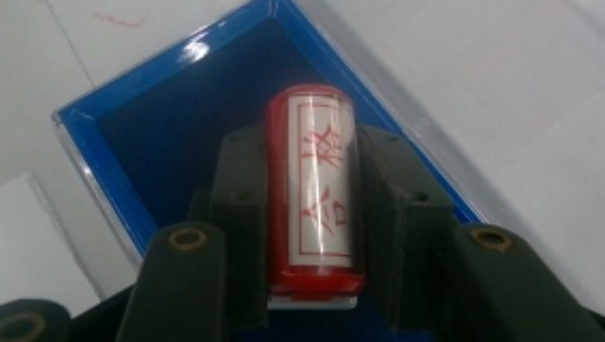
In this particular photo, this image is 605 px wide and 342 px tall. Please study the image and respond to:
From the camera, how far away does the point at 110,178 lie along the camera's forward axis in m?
0.130

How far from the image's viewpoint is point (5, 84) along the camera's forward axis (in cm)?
15.3

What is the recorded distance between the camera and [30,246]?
0.137 m

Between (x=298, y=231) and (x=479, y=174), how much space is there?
9.6 centimetres

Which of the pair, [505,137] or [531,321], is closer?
[531,321]

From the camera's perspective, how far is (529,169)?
0.522ft

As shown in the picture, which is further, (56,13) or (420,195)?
(56,13)

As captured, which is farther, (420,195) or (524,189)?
(524,189)

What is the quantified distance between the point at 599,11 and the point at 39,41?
8.25 inches

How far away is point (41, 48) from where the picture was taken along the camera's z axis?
0.520 ft

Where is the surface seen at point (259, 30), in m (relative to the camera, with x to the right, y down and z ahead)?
(-0.014, -0.046, 0.149)

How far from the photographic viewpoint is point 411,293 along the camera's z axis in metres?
0.076

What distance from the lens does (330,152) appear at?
87 mm

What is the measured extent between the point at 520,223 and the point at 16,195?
160mm

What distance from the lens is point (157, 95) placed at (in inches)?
5.49

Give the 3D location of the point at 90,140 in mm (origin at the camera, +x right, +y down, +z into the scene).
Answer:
(-63, -9, 133)

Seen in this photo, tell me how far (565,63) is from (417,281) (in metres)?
0.136

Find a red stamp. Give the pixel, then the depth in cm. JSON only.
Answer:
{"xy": [313, 191], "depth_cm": 8.4}
